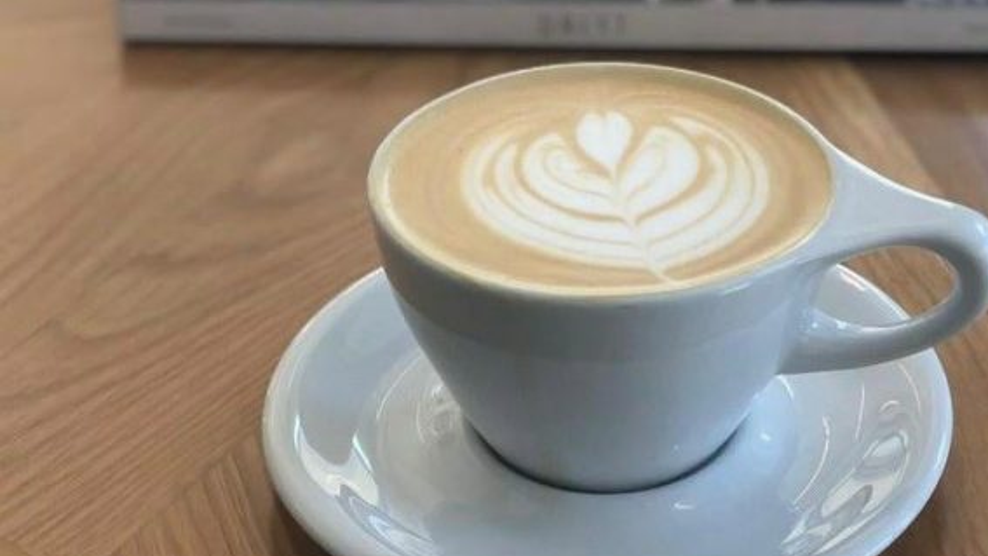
How far away does the spot at pixel x=223, y=307 sit from the point where this was shot? Round it. approx. 22 in
If I drew a straight line from the cup base at pixel x=607, y=490 to the white coffee cup at pixel x=673, y=342, how long would it be? Round it. approx. 2 in
Range to the cup base? Round it. approx. 19 in
How far from the camera would you say the white coffee cup is? Round it. approx. 17 in
